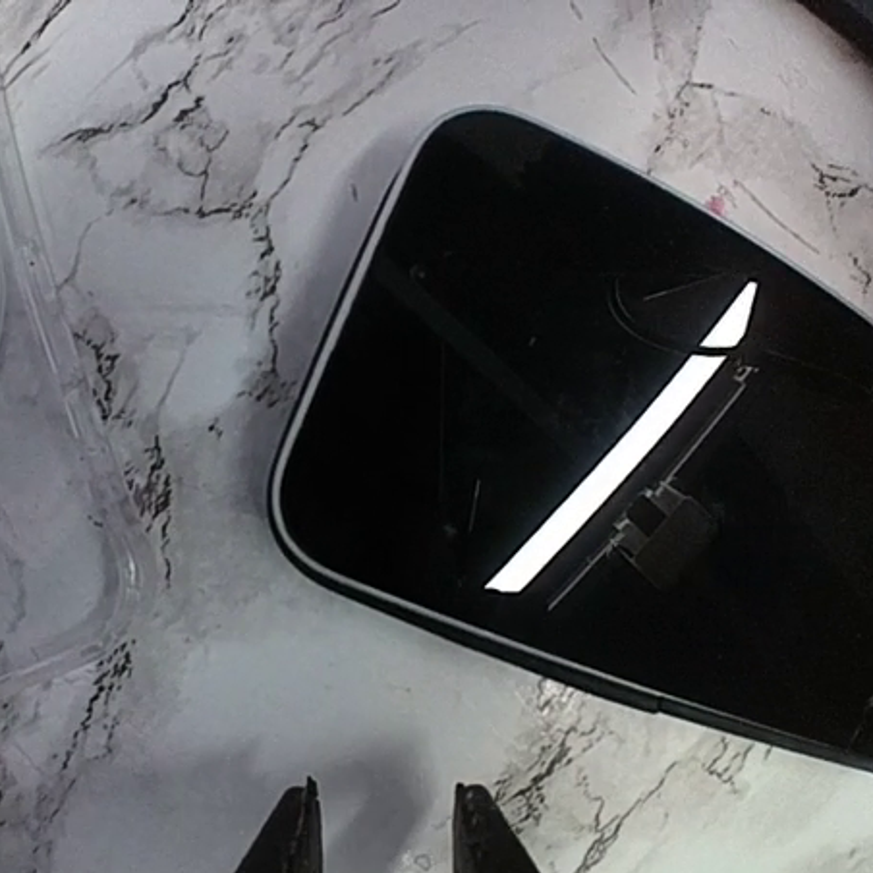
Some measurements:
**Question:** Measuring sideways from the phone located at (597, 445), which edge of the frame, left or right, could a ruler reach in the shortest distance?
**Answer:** right

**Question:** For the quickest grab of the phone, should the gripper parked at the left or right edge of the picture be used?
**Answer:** right

